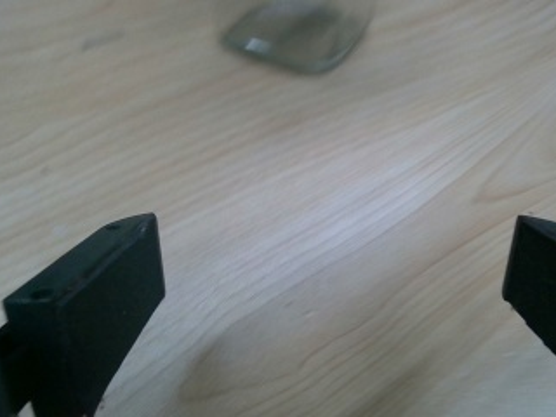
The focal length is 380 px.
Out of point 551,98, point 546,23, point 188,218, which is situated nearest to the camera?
point 188,218

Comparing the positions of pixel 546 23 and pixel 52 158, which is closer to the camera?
pixel 52 158

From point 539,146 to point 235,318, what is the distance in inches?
5.82

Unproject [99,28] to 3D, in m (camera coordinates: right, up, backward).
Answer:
(-0.099, 0.100, -0.215)

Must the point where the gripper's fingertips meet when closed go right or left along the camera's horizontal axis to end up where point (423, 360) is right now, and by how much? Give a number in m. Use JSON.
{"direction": "right", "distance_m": 0.031}

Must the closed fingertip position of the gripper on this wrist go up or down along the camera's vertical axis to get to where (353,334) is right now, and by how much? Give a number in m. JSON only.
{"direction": "down", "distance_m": 0.034}

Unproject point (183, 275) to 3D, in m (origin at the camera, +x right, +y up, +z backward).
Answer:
(-0.034, -0.024, -0.137)

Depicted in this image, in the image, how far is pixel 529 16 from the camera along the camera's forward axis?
0.682 feet

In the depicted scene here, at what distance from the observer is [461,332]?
0.121m

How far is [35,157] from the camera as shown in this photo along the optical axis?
0.169 m

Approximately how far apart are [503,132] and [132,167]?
164 mm

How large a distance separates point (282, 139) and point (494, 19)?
14.9 cm

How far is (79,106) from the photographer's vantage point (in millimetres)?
183

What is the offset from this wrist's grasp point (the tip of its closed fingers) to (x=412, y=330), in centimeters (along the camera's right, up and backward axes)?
(2.9, -3.3, -0.9)

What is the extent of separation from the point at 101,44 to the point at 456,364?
0.735 ft

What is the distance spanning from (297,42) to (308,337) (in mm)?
151

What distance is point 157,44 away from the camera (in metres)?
0.206

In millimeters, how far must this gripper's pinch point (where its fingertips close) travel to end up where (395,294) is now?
37

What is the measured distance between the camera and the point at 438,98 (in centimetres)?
17.7

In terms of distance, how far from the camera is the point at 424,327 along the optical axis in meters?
0.122

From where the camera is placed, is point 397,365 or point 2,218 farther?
point 2,218

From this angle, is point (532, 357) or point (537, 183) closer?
point (532, 357)

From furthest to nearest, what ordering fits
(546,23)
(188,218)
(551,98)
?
(546,23) > (551,98) > (188,218)

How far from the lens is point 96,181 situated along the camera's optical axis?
6.32 inches

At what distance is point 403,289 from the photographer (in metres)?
0.129

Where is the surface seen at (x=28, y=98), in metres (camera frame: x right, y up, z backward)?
(-0.120, 0.053, -0.188)

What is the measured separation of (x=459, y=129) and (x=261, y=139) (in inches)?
3.53
